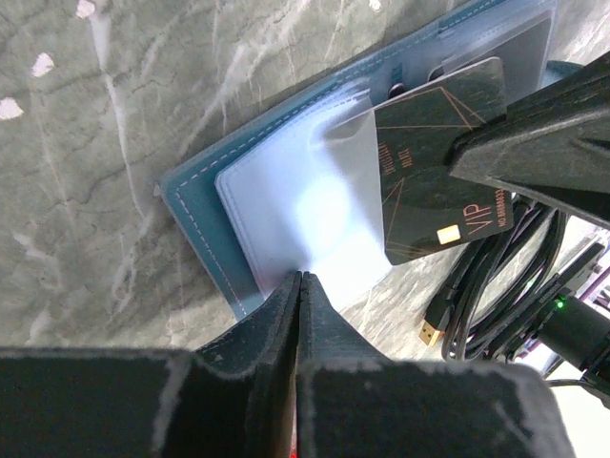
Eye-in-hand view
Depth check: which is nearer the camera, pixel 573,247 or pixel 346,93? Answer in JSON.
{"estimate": "pixel 346,93"}
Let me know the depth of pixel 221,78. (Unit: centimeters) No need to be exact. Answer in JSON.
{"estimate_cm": 10}
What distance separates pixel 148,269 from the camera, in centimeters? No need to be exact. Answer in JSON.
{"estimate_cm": 12}
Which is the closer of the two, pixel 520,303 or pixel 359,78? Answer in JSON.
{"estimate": "pixel 359,78"}
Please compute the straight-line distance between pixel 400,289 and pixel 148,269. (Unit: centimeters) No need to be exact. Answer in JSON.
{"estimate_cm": 14}
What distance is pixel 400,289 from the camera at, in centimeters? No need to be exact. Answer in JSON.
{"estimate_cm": 22}
